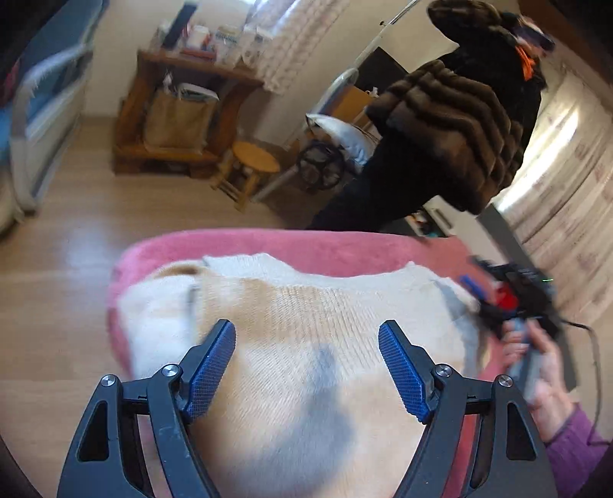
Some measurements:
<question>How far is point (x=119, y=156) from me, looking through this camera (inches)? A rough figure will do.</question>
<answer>27 inches.</answer>
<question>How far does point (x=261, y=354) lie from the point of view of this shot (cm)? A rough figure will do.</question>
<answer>12 centimeters.</answer>
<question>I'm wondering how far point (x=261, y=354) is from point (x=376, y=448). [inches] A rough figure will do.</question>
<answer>4 inches.</answer>
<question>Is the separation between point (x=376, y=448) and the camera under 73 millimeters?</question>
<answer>No.</answer>
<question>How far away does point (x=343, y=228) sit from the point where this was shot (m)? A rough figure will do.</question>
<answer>0.80 meters.</answer>
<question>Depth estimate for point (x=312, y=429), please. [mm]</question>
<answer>98 millimeters.</answer>
